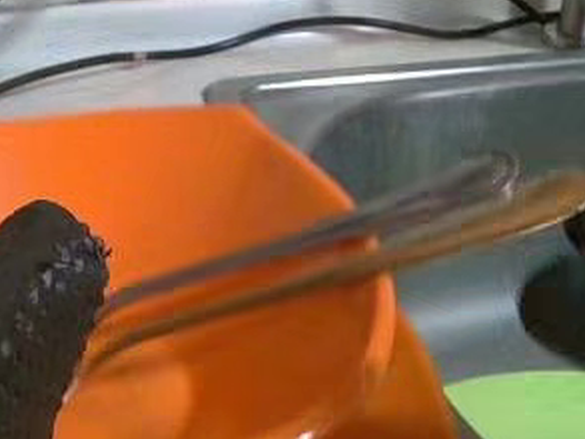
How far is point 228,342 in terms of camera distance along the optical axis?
0.759ft

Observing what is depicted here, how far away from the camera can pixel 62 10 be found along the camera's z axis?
50.7 cm

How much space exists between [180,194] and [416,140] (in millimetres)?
244

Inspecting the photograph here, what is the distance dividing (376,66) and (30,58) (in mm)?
216

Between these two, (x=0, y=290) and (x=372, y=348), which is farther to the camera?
(x=372, y=348)

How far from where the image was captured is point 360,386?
16.5 cm

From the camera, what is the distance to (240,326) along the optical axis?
0.23 meters

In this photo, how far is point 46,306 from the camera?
0.08 m

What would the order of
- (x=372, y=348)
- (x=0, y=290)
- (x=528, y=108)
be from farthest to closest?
(x=528, y=108)
(x=372, y=348)
(x=0, y=290)

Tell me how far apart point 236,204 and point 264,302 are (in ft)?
0.15

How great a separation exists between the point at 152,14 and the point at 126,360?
33.1 centimetres

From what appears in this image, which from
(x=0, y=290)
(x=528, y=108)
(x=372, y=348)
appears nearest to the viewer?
(x=0, y=290)

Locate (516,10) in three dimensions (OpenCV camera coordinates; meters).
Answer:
(0.159, -0.149, 0.571)

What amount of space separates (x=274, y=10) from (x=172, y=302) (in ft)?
1.14

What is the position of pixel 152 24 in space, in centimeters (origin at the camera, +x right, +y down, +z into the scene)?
(-9.1, -12.7, 51.8)

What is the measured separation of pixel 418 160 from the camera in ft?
1.60

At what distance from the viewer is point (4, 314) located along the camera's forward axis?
0.248 ft

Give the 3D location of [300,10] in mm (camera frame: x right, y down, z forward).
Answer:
(5, -143, 545)

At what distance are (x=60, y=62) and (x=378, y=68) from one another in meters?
0.20

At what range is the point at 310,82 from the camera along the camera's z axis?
1.561 ft

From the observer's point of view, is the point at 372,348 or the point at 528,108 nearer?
the point at 372,348

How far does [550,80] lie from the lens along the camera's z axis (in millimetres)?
504
